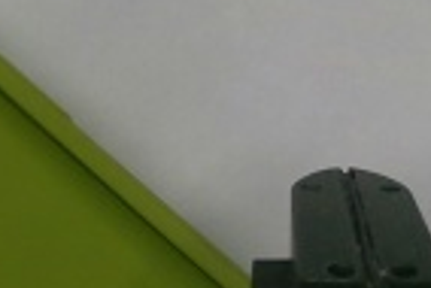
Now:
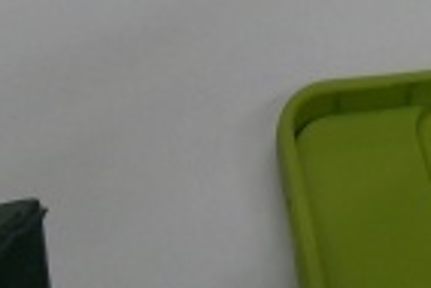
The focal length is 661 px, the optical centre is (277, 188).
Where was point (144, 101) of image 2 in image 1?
out of view
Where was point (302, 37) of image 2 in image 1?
out of view
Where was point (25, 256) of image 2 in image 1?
on the gripper
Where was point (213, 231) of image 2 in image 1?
out of view
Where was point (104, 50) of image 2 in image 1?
out of view
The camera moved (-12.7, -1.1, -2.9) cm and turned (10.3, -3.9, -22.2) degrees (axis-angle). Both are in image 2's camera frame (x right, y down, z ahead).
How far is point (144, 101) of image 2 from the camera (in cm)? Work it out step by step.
In image 1: out of view, so can't triangulate
Depth by eye ≈ 17.4 cm
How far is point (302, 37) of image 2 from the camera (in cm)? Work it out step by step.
In image 1: out of view, so can't triangulate
Depth by eye ≈ 18.7 cm
